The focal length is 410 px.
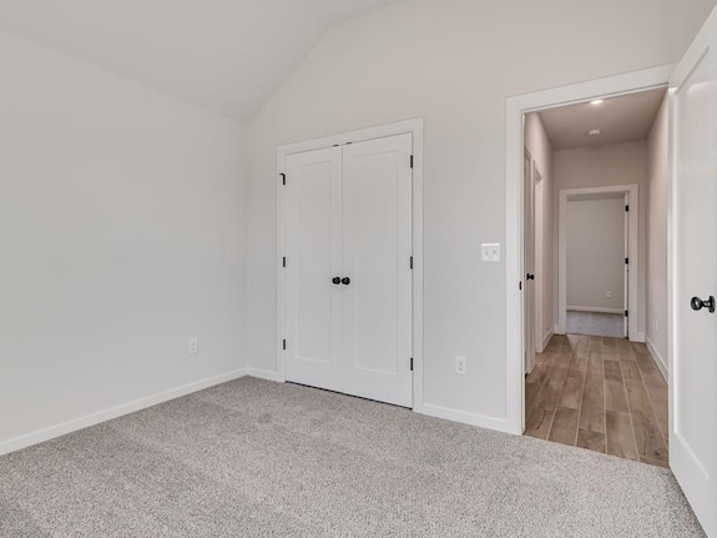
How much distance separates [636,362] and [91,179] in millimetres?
5153

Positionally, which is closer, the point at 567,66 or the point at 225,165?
the point at 567,66

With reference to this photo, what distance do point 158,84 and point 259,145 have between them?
941mm

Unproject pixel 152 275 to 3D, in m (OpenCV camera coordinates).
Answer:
(-1.53, 0.05, 3.04)

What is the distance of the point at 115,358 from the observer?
9.25ft

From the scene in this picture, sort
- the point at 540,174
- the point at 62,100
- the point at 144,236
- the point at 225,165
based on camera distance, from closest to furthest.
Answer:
the point at 62,100 < the point at 144,236 < the point at 225,165 < the point at 540,174

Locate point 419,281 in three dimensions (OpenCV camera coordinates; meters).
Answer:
(0.43, 0.09, 2.89)

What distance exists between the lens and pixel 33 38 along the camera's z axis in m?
2.35

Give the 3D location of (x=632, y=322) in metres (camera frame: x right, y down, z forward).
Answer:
(3.60, 0.70, 5.48)

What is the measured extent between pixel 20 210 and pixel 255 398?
1951 millimetres

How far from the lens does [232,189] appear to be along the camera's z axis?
3.68 meters

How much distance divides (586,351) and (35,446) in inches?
203

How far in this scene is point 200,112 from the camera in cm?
337

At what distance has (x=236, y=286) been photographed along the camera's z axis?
12.2 ft

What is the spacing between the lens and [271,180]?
3.64 m

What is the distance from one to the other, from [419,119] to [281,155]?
51.2 inches

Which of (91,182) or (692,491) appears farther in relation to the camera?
(91,182)

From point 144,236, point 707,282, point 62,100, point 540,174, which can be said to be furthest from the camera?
point 540,174

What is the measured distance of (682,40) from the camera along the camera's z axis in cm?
212

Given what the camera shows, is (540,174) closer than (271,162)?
No

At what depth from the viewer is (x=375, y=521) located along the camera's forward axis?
170cm

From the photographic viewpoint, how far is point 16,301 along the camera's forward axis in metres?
2.32

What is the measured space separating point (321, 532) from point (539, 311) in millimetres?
3782
